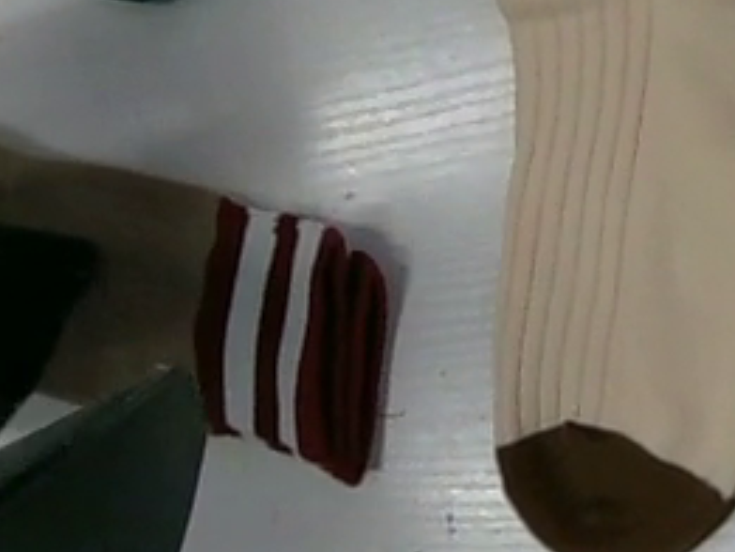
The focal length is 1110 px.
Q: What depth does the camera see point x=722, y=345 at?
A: 0.288 metres.
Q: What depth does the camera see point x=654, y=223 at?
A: 0.293 metres.
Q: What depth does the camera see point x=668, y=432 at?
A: 0.298 metres.
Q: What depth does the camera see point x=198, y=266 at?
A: 0.364 metres.
